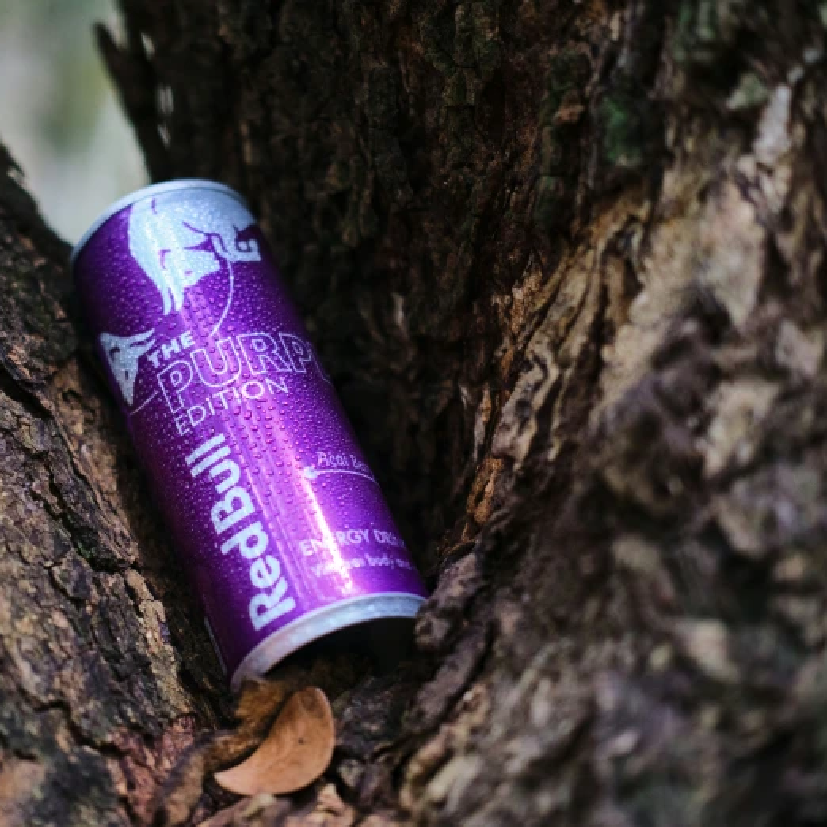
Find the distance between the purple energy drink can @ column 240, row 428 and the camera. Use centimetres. The camera is separated from the purple energy drink can @ column 240, row 428 by 40.6 cm.
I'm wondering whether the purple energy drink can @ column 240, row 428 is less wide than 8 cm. yes
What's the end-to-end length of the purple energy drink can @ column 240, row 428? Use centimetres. The length of the purple energy drink can @ column 240, row 428 is about 13.0 cm.
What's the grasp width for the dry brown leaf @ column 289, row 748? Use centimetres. The dry brown leaf @ column 289, row 748 is roughly 1.6 cm across.
